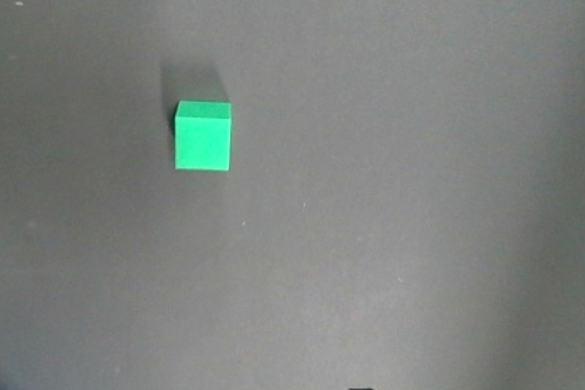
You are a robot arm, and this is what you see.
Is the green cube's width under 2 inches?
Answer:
Yes
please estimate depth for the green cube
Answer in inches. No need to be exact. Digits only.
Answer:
13
